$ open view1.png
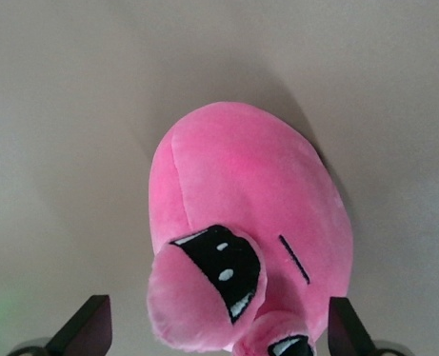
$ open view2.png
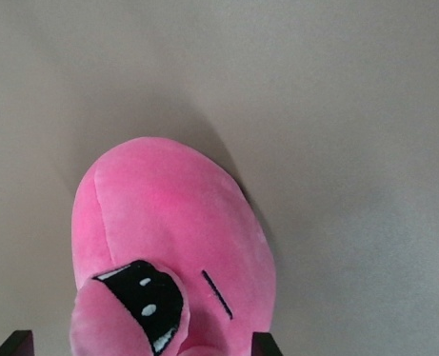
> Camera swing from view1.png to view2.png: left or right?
right
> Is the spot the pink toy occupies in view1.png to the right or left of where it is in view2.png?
right
